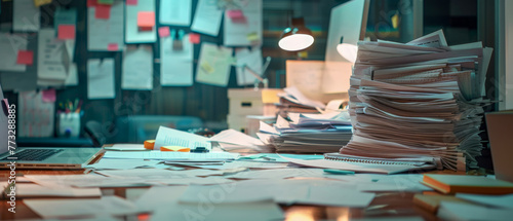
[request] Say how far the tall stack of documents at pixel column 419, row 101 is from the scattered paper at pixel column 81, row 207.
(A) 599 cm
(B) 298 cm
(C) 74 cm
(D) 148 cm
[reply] (C)
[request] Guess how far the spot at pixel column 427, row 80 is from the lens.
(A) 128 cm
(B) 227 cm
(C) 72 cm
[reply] (A)
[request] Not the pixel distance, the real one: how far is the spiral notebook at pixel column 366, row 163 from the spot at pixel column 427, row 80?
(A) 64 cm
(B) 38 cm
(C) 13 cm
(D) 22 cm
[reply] (D)
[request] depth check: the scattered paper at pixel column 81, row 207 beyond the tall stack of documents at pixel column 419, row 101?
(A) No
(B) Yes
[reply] (A)
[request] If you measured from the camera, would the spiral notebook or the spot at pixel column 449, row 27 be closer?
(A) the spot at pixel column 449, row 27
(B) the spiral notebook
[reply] (B)
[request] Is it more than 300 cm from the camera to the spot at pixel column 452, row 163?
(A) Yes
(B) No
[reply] (B)
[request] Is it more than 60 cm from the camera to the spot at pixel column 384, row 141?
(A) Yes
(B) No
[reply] (A)
